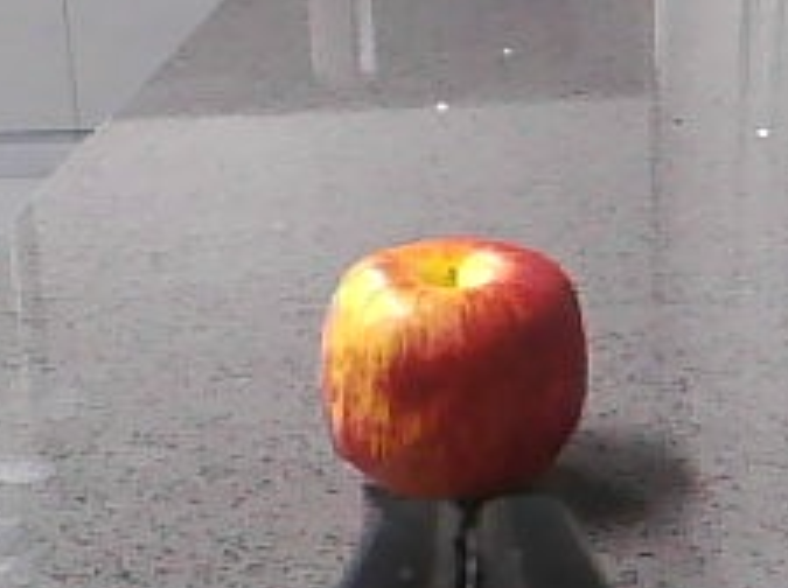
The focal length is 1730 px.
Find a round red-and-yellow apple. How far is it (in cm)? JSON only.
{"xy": [457, 334], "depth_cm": 43.4}
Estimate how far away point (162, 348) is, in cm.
59.1
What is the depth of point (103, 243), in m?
0.713
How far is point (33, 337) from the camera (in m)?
0.604
